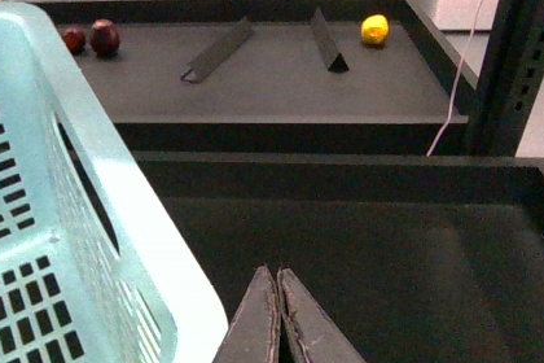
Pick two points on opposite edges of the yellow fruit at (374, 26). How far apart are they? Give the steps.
Actual size ≈ 8.5 cm
Opposite edges: (374, 14), (374, 47)
Apparent size = 47 − 14 = 33 px
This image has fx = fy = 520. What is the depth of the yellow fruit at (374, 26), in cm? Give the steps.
Depth = focal length × actual size / apparent size = 520 × 8.5 / 33 = 133.9 cm
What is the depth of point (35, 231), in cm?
41.9
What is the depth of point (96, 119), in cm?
24.9
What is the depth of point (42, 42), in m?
0.300
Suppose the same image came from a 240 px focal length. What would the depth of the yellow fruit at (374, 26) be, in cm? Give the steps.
Depth = focal length × actual size / apparent size = 240 × 8.5 / 33 = 61.8 cm
